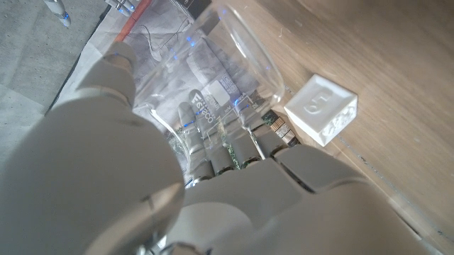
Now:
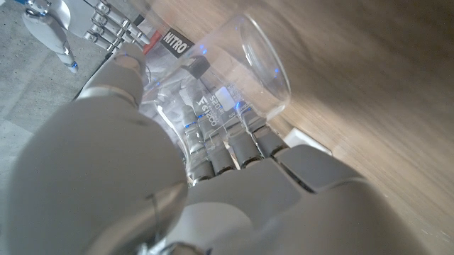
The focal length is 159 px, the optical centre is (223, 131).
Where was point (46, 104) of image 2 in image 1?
[46, 72]
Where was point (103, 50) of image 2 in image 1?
[97, 9]
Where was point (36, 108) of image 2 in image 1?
[37, 76]
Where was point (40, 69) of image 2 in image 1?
[33, 32]
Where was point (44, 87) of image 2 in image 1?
[40, 53]
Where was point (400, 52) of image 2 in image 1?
out of view
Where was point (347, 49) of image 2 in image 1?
out of view
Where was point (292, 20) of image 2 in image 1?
out of view
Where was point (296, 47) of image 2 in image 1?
out of view
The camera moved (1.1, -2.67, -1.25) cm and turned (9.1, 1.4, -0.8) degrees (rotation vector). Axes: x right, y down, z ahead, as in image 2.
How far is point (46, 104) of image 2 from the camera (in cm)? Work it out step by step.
Match in image 1: (46, 72)
Lens distortion: small, but non-square pixels can throw off triangulation
Depth ≈ 78.2 cm
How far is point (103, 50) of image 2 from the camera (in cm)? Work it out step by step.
Match in image 1: (97, 9)
Lens distortion: small, but non-square pixels can throw off triangulation
Depth ≈ 80.7 cm
